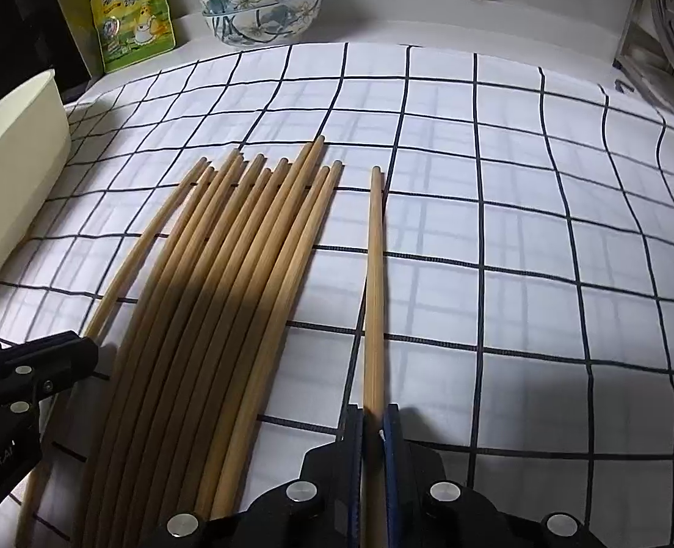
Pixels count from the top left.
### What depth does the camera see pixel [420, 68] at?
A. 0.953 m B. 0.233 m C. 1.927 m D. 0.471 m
B

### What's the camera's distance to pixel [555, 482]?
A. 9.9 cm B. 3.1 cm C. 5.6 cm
A

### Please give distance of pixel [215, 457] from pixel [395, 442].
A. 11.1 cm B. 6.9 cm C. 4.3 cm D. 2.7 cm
B

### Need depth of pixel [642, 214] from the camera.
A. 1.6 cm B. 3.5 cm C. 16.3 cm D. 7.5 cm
C

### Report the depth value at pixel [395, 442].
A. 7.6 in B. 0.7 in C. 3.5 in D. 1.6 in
C

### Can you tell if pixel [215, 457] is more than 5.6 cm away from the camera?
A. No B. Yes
B

